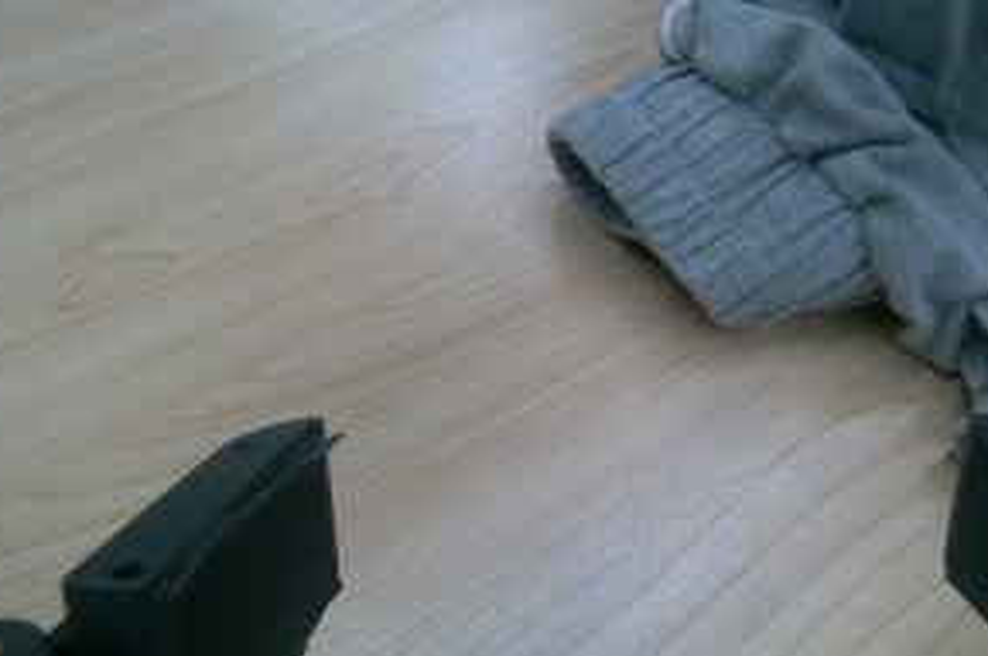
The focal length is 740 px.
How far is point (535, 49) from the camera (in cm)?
26.6
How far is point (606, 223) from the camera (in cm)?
21.5
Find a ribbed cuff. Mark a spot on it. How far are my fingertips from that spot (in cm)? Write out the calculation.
Where the fingertips would meet: at (629, 458), depth: about 11.4 cm
Ribbed cuff: at (746, 206), depth: about 19.0 cm
Ahead = object depth - fingertip depth = 19.0 - 11.4 = 7.6 cm
Right of the fingertips: about 3.7 cm
Down from the fingertips: about -5.9 cm
Distance = sqrt(ahead^2 + right^2 + down^2) = sqrt(7.6^2 + 3.7^2 + (-5.9)^2) = 10.3 cm
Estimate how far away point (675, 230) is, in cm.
18.7
